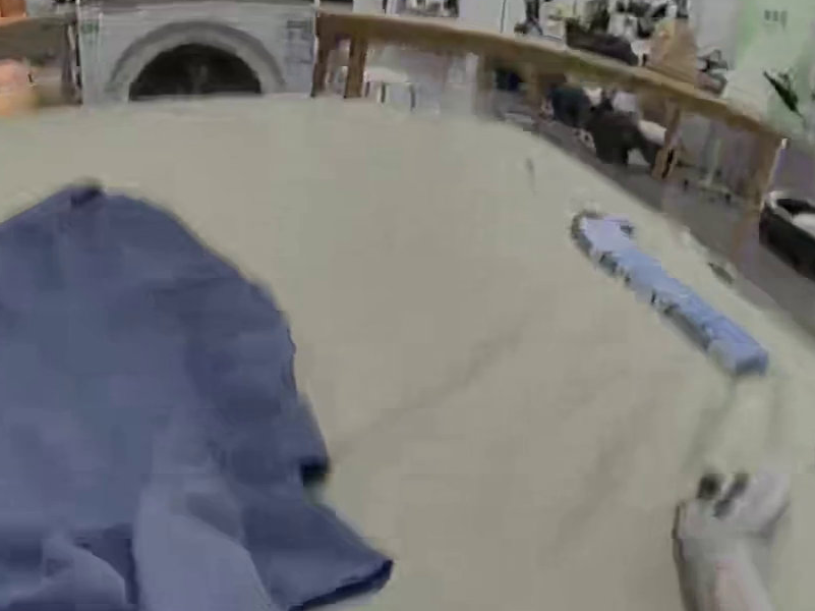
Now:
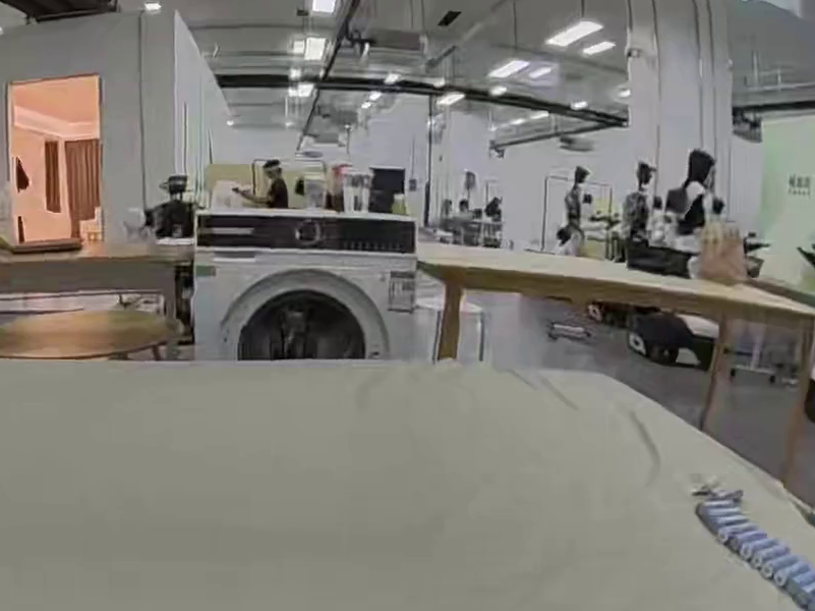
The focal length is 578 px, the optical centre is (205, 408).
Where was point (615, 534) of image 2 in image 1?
[457, 230]
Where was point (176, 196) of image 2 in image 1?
out of view
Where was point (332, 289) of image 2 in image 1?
[225, 41]
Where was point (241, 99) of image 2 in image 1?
out of view
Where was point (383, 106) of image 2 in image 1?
out of view
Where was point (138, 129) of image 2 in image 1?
out of view
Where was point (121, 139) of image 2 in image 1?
out of view
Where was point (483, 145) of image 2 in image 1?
out of view
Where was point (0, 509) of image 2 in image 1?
out of view
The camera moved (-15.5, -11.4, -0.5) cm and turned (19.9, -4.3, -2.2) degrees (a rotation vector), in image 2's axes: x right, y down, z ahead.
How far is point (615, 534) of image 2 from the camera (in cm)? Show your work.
Match in image 1: (457, 230)
Lens distortion: too large to triangulate
Depth by eye ≈ 49.7 cm
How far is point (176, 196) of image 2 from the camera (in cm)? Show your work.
Match in image 1: out of view, so can't triangulate
Depth by eye ≈ 283.2 cm
